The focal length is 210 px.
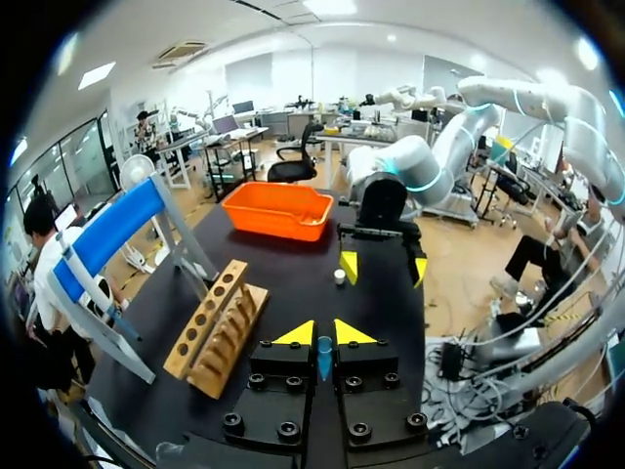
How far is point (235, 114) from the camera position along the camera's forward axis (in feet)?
14.729

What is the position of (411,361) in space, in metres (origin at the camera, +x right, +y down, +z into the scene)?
(0.157, 0.205, 0.301)

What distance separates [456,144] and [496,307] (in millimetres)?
1401

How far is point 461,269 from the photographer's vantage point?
4.772 ft

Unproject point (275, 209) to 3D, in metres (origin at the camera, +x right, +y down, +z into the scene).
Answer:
(-0.150, -0.112, 0.647)

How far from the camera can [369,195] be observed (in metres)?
0.302

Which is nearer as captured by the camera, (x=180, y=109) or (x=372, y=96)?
(x=372, y=96)

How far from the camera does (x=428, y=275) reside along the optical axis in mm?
1428

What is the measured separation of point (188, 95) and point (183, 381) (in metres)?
6.023

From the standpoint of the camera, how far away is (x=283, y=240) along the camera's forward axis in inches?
21.37

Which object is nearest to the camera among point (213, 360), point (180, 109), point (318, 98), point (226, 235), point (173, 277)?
point (213, 360)

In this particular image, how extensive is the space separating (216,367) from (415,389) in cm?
32.8

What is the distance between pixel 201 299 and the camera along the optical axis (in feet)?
0.884

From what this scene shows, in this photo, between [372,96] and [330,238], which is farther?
[372,96]

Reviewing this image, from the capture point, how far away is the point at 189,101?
138.48 inches

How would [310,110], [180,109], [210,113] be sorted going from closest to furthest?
[180,109], [210,113], [310,110]

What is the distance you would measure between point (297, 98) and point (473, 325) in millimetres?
5577

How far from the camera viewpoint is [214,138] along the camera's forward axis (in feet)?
5.285

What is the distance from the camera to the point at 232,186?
2.432 m

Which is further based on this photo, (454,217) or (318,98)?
(318,98)

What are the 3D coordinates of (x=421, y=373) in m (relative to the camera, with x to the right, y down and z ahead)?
(0.171, 0.223, 0.279)

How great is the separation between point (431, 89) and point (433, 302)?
5.151 feet

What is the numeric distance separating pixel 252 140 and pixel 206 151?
11.097 ft
